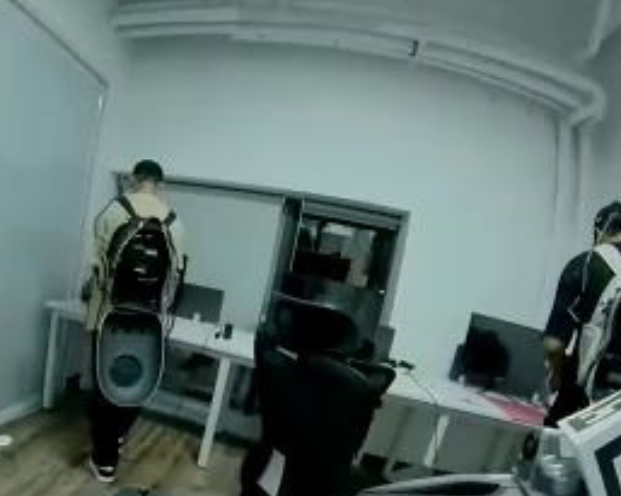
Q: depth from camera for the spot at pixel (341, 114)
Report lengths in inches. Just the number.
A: 106.5
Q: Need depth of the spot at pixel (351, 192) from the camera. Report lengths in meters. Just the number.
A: 2.679
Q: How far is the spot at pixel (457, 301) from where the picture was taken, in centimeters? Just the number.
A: 263.7
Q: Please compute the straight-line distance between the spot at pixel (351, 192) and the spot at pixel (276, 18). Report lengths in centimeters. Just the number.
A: 124.1
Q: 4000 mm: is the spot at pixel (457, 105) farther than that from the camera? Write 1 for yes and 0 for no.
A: 0
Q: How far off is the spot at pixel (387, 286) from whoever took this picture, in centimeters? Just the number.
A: 271.9
